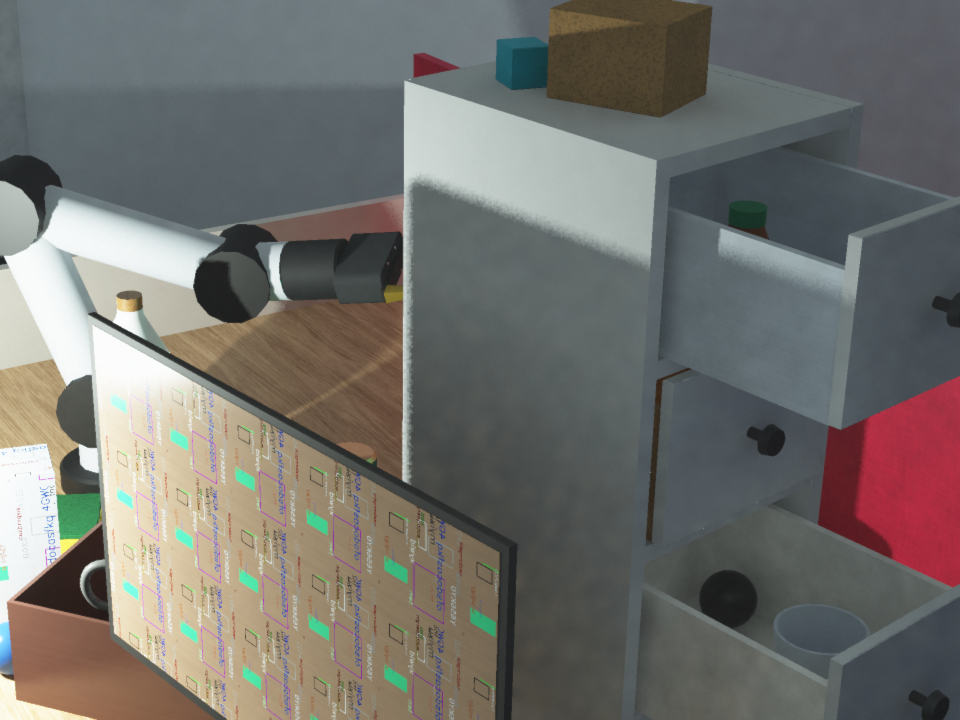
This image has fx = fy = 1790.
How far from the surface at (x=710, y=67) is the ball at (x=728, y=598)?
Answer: 0.49 meters
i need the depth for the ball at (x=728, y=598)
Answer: The depth is 1.66 meters.
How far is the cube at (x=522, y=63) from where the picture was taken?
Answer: Around 1.52 meters.
